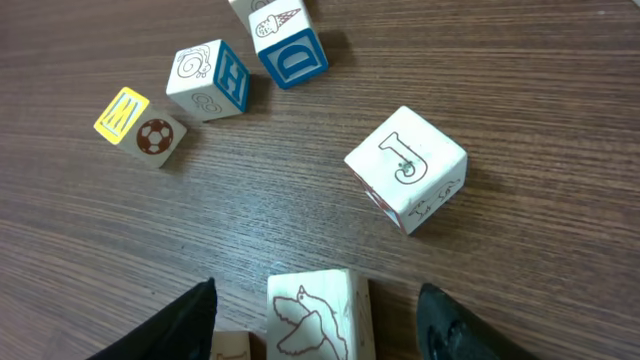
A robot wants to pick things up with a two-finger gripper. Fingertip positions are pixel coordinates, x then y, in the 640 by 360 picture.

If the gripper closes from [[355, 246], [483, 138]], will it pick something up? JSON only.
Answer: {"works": true}

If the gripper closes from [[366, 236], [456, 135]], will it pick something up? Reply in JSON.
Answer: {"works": true}

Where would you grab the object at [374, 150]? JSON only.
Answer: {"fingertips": [[358, 226], [457, 137]]}

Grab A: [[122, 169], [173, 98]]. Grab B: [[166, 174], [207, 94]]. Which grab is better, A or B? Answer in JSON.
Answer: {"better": "A", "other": "slips"}

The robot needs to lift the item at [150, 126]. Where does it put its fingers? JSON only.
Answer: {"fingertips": [[141, 202], [163, 81]]}

